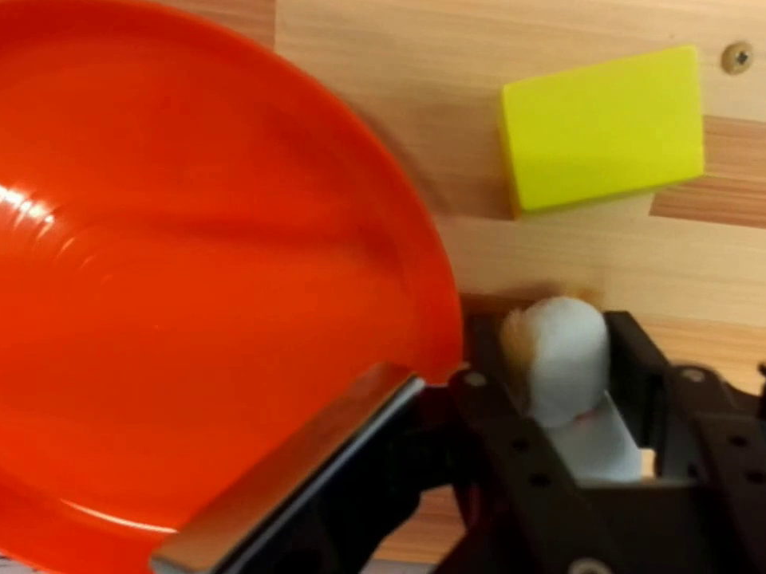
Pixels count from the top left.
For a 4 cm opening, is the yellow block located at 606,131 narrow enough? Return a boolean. true
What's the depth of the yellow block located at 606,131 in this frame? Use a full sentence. From the viewpoint of this photo, the yellow block located at 606,131 is 5 in away.
